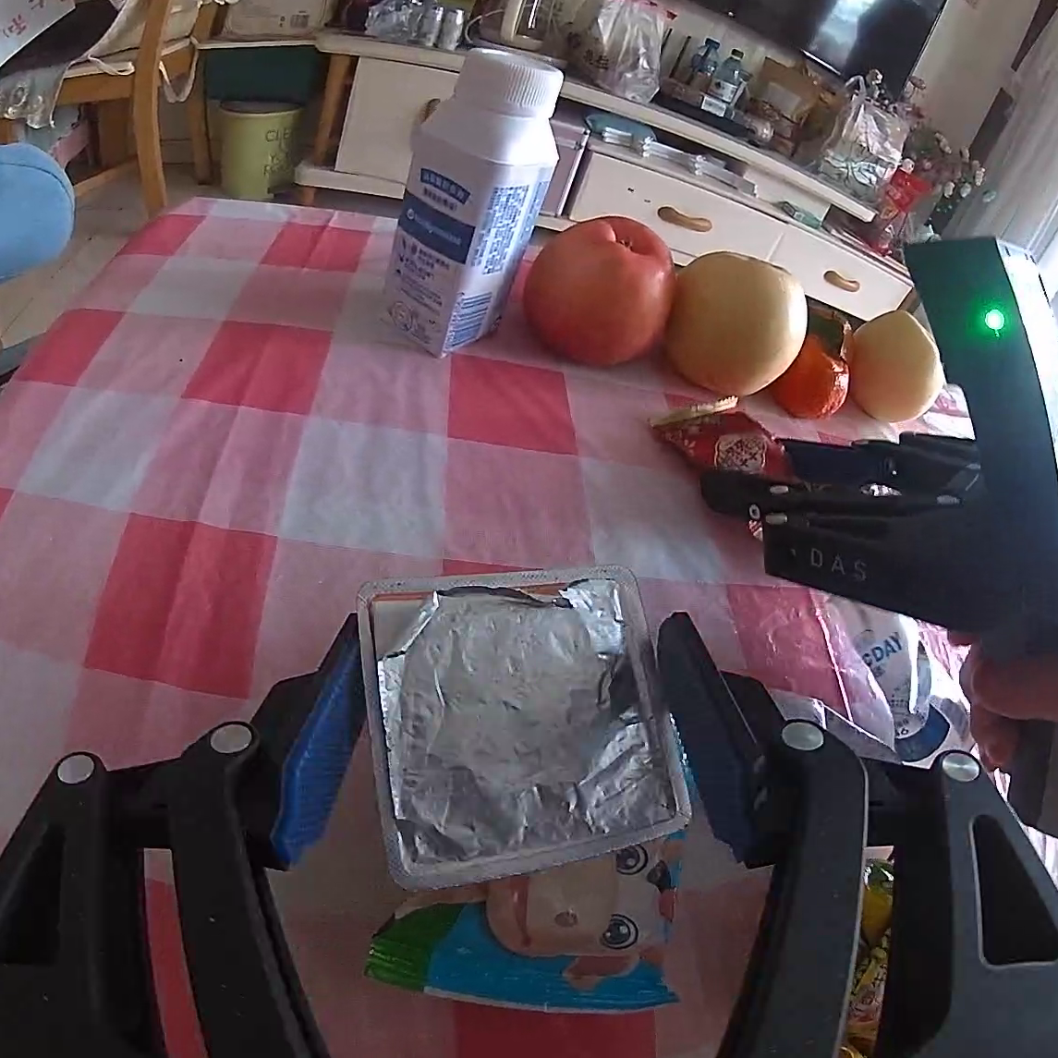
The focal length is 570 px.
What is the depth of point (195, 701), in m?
0.131
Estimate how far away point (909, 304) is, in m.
1.443
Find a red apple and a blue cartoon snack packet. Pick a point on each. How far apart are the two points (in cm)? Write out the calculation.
Red apple: pixel (601, 285), depth ≈ 24.5 cm
Blue cartoon snack packet: pixel (575, 936), depth ≈ 9.5 cm
Difference in the image plane ≈ 18.9 cm
Depth difference = 24.5 - 9.5 = 15.0 cm
Straight-line distance = √(difference in the image plane² + depth difference²) = √(18.9² + 15.0²) = 24.1 cm
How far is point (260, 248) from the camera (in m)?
0.279
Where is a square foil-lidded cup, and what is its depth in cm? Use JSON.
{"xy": [518, 723], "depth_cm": 10.1}
